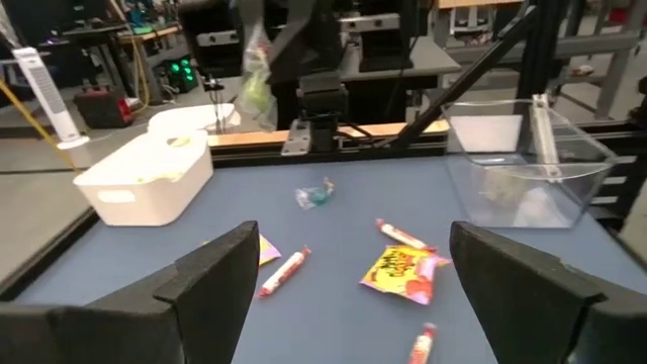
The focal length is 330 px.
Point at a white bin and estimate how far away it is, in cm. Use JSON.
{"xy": [140, 186], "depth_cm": 45.6}
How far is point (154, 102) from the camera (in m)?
4.022
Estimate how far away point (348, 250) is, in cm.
41.3
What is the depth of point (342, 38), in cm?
25.2
